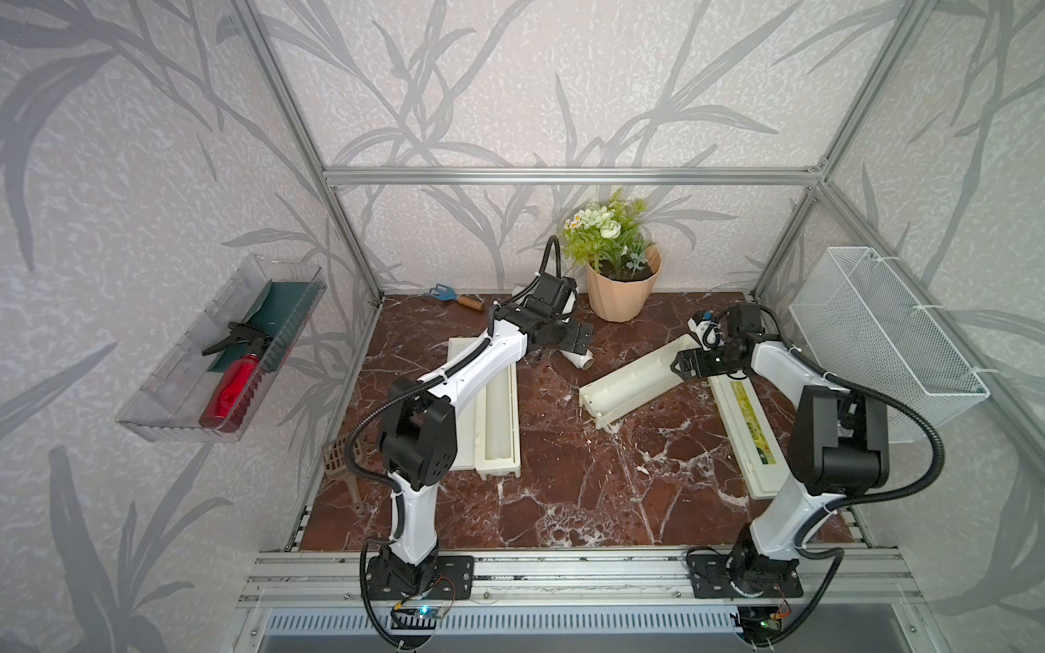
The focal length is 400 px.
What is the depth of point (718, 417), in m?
0.970
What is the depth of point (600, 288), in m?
1.048
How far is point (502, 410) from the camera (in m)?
0.900
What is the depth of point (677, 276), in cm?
123.7
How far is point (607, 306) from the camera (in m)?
1.100
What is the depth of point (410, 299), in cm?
122.0
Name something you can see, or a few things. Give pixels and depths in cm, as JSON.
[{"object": "potted green plant", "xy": [606, 237], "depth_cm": 94.1}, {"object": "blue garden trowel", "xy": [439, 292], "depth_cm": 123.8}]
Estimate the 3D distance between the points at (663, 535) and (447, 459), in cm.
51.2
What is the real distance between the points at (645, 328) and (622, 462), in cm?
40.7
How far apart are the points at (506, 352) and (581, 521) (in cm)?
43.8
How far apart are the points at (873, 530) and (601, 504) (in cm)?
57.7
